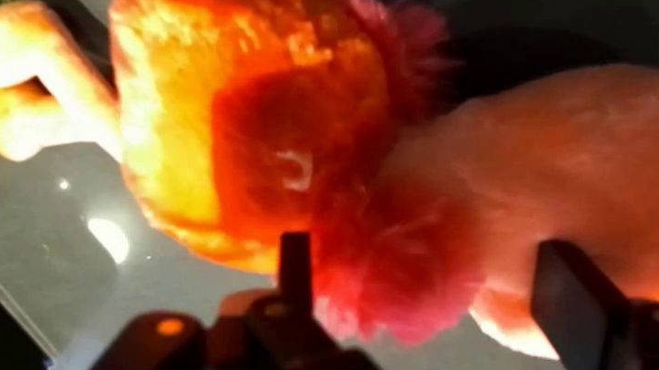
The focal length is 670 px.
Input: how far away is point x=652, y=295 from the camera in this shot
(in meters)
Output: 0.154 m or so.
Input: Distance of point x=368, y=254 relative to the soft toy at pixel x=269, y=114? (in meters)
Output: Approximately 0.039 m.
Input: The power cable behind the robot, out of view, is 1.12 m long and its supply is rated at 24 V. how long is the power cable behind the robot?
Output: The power cable is 1.12 m long.
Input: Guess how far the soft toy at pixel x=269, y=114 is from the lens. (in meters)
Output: Depth: 0.153 m.
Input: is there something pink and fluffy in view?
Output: Yes, there's a pink fluffy part in the middle of the photo.
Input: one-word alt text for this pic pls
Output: Fluffy
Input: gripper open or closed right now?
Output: The gripper is open, with its fingers apart.
